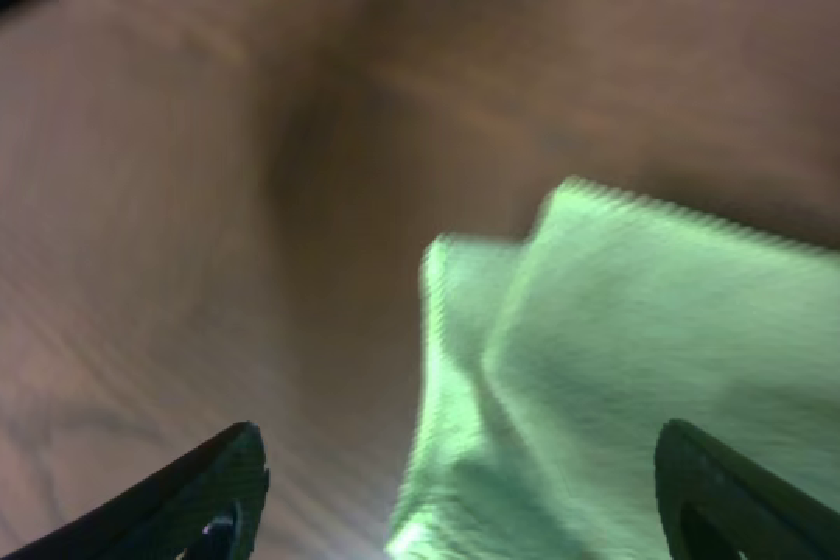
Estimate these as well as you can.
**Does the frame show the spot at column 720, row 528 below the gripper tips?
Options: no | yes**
yes

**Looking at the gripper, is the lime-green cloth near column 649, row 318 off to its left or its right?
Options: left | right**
right

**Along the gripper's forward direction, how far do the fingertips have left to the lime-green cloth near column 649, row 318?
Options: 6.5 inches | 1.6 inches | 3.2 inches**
3.2 inches

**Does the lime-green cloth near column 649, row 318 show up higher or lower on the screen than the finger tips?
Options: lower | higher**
higher

